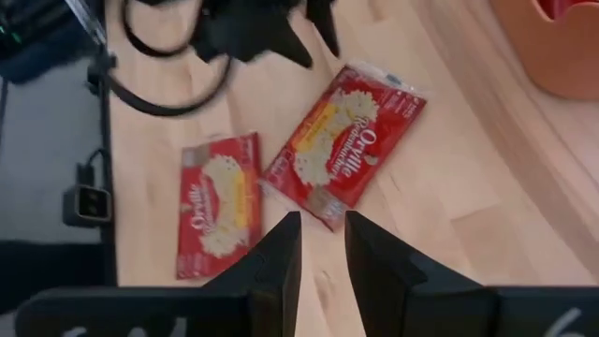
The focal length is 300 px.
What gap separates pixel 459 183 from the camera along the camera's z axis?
279 mm

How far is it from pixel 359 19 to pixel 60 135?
49.0cm

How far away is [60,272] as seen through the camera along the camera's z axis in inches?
15.44

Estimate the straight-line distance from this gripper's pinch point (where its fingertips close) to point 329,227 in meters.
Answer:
0.193

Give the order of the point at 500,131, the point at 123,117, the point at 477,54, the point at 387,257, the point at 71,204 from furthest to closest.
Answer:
the point at 123,117
the point at 71,204
the point at 477,54
the point at 500,131
the point at 387,257

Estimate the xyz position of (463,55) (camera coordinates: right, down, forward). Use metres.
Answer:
(0.173, -0.120, 0.314)

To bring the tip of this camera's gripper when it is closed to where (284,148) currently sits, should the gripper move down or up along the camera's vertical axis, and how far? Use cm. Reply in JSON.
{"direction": "up", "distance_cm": 4.3}

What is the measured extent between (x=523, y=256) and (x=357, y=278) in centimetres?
23.4

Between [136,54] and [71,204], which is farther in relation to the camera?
[136,54]

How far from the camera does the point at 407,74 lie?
328 millimetres

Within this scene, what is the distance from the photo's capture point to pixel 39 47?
59.2 cm

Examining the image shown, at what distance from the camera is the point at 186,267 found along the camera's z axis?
12.83 inches

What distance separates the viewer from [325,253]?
0.298 meters

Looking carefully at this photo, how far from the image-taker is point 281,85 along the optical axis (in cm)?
37.6

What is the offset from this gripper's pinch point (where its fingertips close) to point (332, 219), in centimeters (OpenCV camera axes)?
(2.4, 2.9, 18.9)

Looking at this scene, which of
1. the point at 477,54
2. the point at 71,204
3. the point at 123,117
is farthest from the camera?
the point at 123,117

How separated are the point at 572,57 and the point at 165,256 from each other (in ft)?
1.391

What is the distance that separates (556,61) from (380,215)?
18.9 centimetres

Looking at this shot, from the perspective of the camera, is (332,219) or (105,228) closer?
(332,219)

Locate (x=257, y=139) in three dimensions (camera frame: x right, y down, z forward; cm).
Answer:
(-4.7, -3.8, 35.9)

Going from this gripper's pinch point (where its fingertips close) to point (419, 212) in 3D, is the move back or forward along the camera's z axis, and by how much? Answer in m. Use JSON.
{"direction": "forward", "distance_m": 0.173}

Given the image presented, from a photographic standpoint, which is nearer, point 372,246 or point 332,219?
point 372,246

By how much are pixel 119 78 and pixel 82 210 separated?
23.3 centimetres

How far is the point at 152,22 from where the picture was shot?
0.499 meters

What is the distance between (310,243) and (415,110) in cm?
17.0

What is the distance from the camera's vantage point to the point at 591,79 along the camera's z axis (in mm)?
231

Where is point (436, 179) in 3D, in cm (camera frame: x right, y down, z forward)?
(13.2, 0.8, 28.6)
